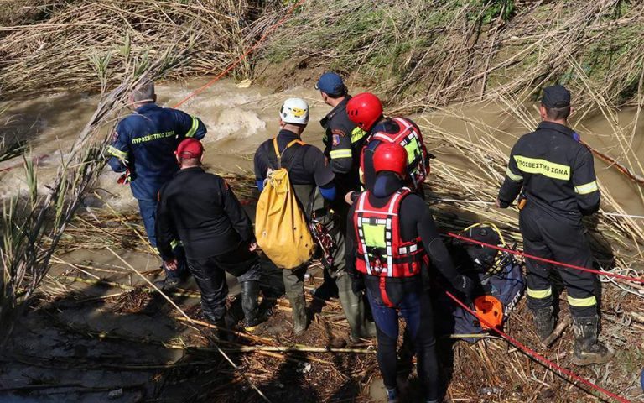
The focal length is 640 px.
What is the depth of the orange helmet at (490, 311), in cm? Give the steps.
Edges: (487, 294), (487, 328)
Actual span ≈ 25.0 cm
Span in pixels = 328 - 294 = 34 px
Distance from the camera = focal length · actual span / span in pixels = 640 · 25.0 / 34 = 470.6 cm
